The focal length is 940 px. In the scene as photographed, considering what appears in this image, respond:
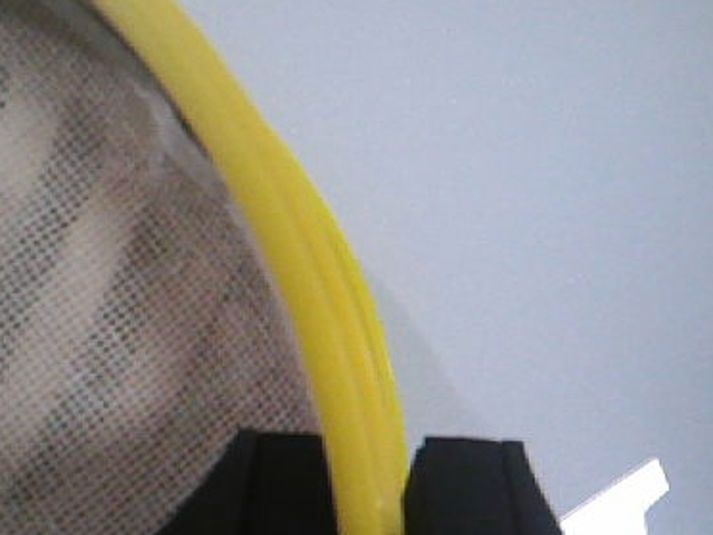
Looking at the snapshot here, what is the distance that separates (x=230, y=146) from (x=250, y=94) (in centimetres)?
15.5

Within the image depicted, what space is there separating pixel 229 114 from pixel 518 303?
0.160 meters

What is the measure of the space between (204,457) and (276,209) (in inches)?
2.37

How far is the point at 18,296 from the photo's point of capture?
0.475ft

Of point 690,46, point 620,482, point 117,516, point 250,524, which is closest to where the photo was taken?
point 250,524

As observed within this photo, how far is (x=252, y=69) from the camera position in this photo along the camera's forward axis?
0.813 feet

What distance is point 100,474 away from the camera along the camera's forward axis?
0.471ft

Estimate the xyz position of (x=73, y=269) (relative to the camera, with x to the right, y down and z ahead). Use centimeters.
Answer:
(-4.3, 0.0, 14.4)

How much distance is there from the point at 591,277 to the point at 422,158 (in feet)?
0.179

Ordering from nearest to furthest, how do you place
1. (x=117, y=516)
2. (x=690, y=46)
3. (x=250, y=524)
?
1. (x=250, y=524)
2. (x=117, y=516)
3. (x=690, y=46)

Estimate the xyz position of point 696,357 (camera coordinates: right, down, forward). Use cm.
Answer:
(9.0, 2.4, 24.6)

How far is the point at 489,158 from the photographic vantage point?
24.9 centimetres

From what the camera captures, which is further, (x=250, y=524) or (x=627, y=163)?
(x=627, y=163)

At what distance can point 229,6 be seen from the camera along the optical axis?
0.821ft

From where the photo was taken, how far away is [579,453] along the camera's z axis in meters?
0.239

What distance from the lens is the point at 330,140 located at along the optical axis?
0.246 metres

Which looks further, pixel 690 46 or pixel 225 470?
pixel 690 46

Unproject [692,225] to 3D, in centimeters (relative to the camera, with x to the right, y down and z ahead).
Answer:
(9.1, -1.1, 25.3)

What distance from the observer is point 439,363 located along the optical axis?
0.787 ft

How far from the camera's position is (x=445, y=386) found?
0.784 ft

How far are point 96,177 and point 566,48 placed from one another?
0.157 meters
